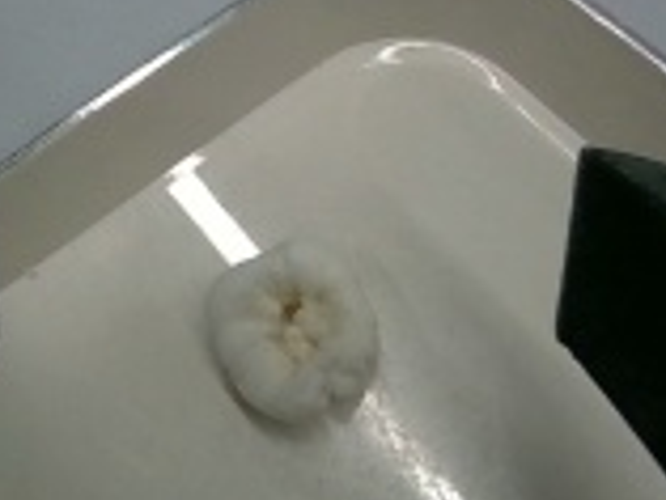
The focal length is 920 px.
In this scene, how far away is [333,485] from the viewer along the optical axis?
0.413 ft

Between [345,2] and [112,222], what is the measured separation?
0.166 ft

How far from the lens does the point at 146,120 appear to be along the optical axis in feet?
0.442

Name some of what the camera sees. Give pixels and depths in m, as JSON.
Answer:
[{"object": "tray floor", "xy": [396, 158], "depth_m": 0.144}]

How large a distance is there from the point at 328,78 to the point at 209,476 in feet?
0.213

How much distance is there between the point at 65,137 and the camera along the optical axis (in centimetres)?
12.8

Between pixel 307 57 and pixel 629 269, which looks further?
pixel 307 57

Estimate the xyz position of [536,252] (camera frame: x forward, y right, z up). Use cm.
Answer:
(13.9, 2.9, 0.0)

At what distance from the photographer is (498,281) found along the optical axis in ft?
0.449

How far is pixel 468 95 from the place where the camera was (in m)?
0.149

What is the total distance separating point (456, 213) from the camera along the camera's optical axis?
141 mm

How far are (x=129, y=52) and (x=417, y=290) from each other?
0.212 ft

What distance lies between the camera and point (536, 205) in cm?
14.1

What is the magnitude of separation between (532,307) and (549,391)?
0.039ft

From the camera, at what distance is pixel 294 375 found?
12.2cm

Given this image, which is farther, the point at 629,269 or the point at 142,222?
the point at 142,222

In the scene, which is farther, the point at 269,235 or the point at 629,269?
the point at 269,235

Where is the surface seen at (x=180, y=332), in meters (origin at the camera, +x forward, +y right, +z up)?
(0.134, -0.022, -0.012)
